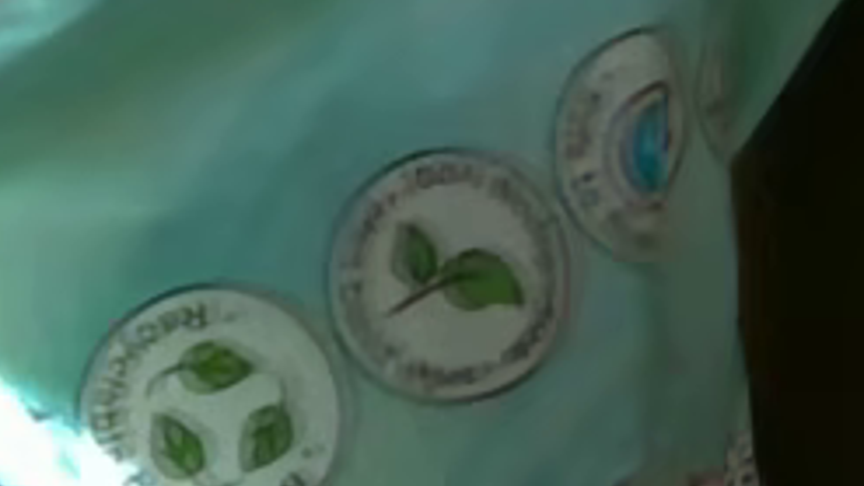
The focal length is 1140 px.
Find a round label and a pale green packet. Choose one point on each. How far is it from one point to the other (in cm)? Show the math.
Round label: pixel (449, 263), depth ≈ 8.0 cm
Pale green packet: pixel (246, 218), depth ≈ 8.0 cm
Offset across the image ≈ 1.5 cm
Depth offset = 8.0 - 8.0 = 0.0 cm
Distance = sqrt(offset across the image^2 + depth offset^2) = sqrt(1.5^2 + 0.0^2) = 1.5 cm
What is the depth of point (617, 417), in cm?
8.2
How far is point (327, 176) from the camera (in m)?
0.080
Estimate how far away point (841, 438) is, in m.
0.103
